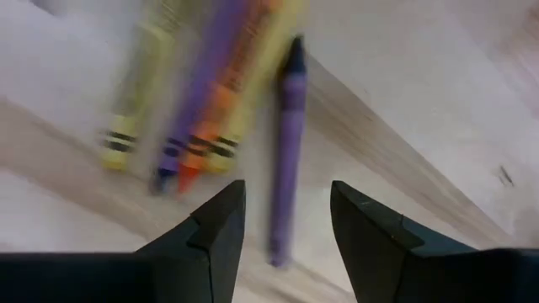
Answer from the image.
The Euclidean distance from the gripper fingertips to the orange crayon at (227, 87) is 49 mm.
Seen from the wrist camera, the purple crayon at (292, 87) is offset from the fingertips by 2 mm left.
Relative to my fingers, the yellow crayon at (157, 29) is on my left.
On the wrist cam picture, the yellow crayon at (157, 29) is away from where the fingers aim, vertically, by 61 mm up.
